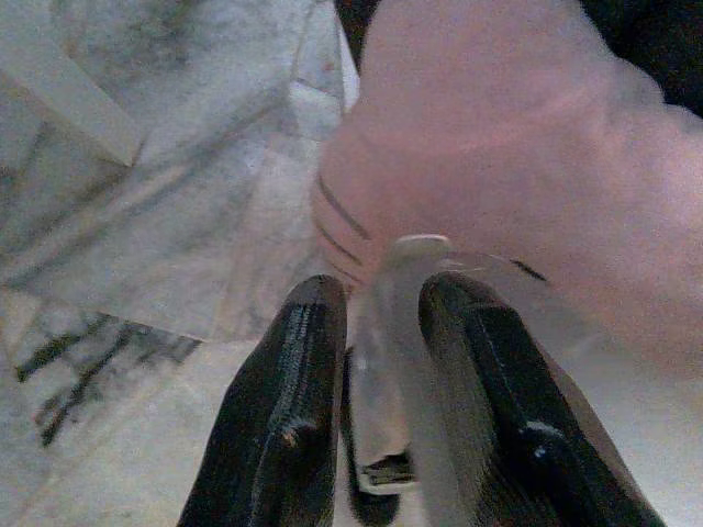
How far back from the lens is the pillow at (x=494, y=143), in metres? 0.273 metres
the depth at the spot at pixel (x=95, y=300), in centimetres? 57.2 centimetres
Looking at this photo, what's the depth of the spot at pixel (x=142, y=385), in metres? 0.554 metres
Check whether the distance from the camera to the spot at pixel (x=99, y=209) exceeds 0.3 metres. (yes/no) yes
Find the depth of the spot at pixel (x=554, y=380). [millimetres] 64 millimetres
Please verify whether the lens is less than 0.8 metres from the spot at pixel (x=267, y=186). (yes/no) yes
